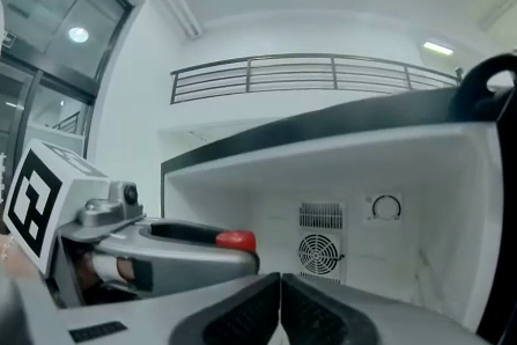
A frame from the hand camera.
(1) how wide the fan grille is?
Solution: roughly 3.2 inches
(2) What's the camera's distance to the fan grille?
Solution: Maybe 12.6 inches.
